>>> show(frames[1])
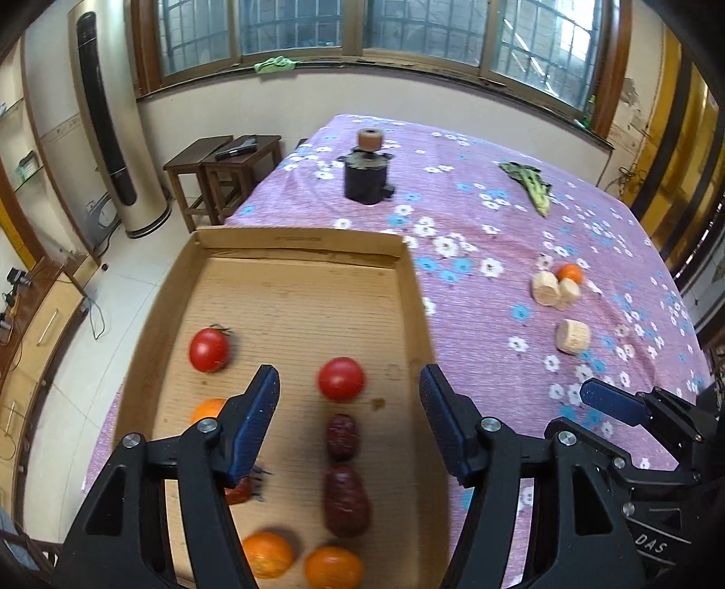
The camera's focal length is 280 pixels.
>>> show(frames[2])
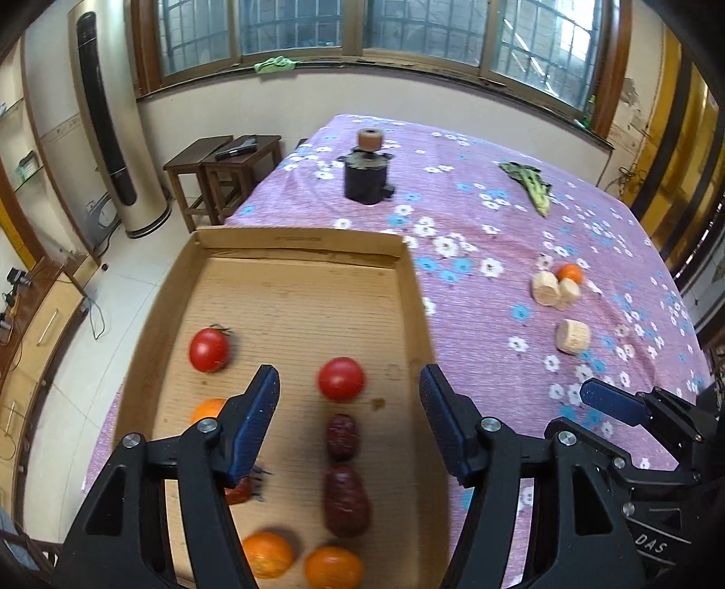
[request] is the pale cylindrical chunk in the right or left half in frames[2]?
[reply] right
